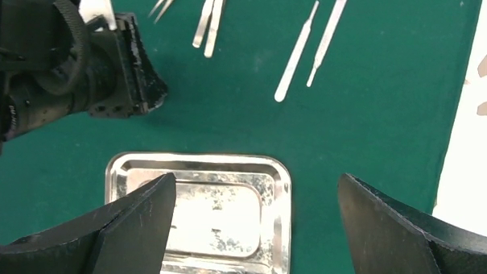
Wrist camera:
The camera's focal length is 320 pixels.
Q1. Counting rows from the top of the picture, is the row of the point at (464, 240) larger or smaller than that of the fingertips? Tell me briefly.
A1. The row number is larger for the point at (464, 240).

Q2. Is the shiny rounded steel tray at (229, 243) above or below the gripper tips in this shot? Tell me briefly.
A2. The shiny rounded steel tray at (229, 243) appears below the gripper tips in the shot.

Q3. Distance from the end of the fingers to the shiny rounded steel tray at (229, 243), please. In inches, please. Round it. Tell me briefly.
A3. 10 inches away.

